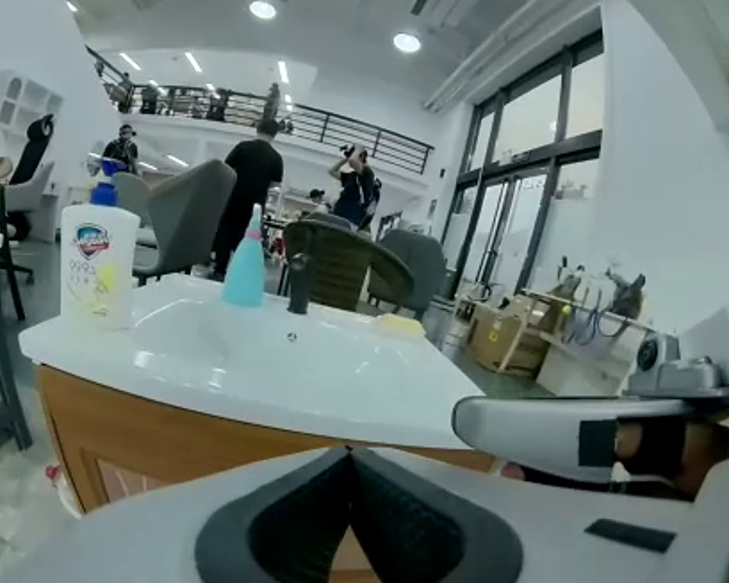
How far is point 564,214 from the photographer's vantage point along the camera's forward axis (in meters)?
2.82

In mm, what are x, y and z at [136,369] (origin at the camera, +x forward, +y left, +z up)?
(200, 218, -72)

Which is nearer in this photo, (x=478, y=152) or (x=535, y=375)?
(x=535, y=375)

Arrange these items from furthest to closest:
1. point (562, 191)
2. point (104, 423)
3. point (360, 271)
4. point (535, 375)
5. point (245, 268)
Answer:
point (562, 191) → point (535, 375) → point (360, 271) → point (245, 268) → point (104, 423)

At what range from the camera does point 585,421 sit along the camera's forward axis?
0.08 metres

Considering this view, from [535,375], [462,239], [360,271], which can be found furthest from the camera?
[462,239]

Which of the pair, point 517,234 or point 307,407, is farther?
point 517,234

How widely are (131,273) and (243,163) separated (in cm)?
223.9

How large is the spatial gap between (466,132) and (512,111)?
120.5cm

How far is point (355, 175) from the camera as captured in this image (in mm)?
2517

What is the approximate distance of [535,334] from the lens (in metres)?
2.10

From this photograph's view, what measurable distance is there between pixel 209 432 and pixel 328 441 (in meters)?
0.12

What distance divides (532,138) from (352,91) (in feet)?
12.97

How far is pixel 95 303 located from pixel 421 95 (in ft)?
22.97

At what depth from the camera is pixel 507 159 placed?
12.870 ft

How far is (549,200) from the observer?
3045 mm

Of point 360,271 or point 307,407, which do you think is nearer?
point 307,407

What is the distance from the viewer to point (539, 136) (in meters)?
3.29

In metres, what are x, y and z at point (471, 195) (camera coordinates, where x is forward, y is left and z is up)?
(4.850, -2.017, 1.827)

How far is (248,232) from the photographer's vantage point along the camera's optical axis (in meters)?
0.49

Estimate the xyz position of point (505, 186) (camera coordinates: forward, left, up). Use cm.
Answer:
(392.2, -221.5, 167.2)

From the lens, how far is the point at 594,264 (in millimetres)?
2228

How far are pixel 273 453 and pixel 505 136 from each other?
541.6 cm
